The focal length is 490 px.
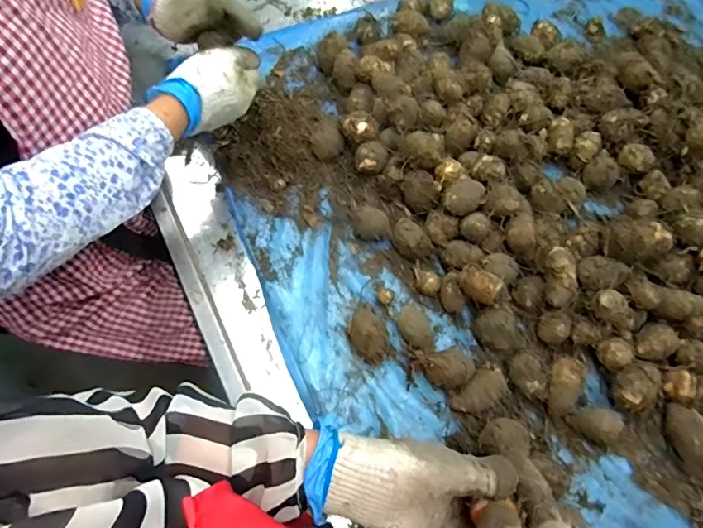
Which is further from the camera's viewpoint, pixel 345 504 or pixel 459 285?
pixel 459 285

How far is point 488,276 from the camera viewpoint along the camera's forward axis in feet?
1.735

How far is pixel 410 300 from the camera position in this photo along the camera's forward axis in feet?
1.883

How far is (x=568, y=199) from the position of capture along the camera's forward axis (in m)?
0.586

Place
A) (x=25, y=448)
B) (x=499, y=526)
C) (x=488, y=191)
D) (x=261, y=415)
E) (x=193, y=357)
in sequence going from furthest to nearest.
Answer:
(x=193, y=357)
(x=488, y=191)
(x=261, y=415)
(x=499, y=526)
(x=25, y=448)

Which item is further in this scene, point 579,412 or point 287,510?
point 579,412

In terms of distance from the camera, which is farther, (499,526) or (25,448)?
(499,526)

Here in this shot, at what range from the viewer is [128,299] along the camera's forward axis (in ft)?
1.964

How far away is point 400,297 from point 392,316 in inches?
1.07

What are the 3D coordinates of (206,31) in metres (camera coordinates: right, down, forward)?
(-0.155, -0.247, 0.521)

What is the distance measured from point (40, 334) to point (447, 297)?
464 millimetres

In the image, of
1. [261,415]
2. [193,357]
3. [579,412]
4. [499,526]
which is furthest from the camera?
[193,357]

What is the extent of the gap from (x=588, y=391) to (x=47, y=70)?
24.19 inches

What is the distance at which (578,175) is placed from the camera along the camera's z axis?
0.634 metres

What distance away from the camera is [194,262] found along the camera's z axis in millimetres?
583

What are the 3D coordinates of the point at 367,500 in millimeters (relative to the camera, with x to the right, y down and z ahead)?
(12, 175, 362)

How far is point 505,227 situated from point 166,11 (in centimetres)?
44.5

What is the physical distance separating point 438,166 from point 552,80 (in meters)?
0.223

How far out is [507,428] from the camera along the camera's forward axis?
48.3cm

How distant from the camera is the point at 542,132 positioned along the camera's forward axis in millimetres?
632

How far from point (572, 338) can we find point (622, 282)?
0.267 ft

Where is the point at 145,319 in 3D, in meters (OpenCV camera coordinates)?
(-0.252, 0.068, 0.597)

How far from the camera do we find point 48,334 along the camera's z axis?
1.840 feet
